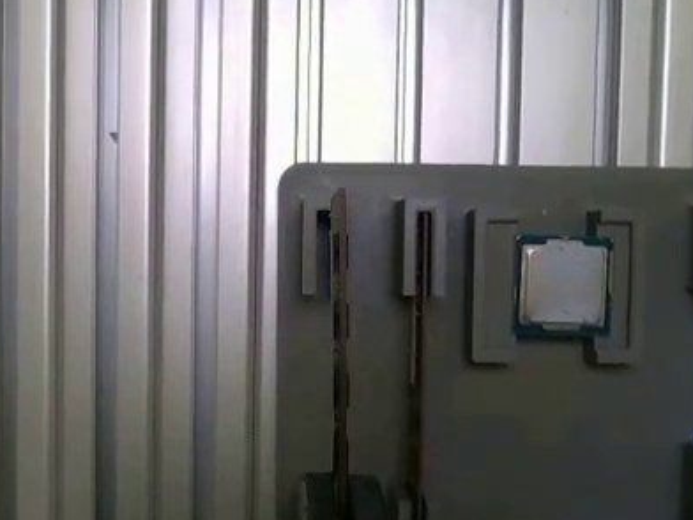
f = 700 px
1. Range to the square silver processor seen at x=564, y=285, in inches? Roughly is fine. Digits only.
10
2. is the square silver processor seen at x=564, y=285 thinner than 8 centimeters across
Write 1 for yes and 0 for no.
1
